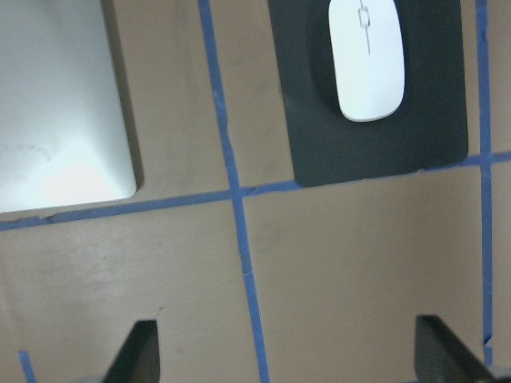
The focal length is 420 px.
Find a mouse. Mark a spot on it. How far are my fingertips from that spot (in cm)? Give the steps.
Where the fingertips would meet: pixel (284, 328), depth ~ 16.0 cm
Mouse: pixel (363, 15), depth ~ 34.5 cm
Forward = object depth - fingertip depth = 34.5 - 16.0 = 18.5 cm
Right of the fingertips ~ 7.9 cm
Down from the fingertips ~ -18.9 cm
Total distance = sqrt(forward**2 + right**2 + down**2) = sqrt(18.5**2 + 7.9**2 + (-18.9)**2) = 27.6 cm
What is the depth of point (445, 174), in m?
0.398
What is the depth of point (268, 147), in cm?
38.8
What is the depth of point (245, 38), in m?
0.364
